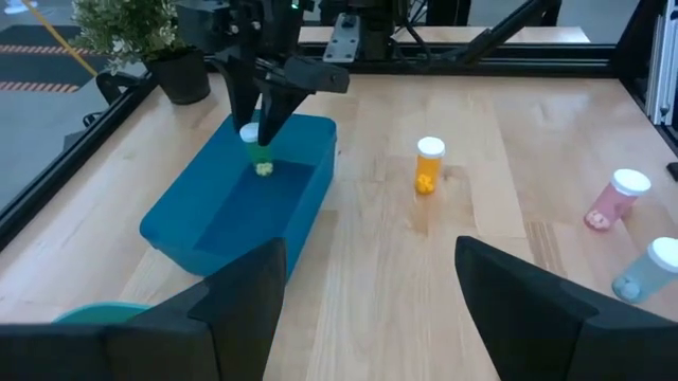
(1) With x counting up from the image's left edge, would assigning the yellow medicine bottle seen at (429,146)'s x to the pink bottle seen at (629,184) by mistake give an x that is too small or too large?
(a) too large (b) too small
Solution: (b) too small
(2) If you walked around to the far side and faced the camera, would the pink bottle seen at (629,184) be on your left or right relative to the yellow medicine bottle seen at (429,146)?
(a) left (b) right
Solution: (a) left
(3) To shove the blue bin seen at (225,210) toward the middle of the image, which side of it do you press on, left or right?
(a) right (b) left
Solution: (b) left
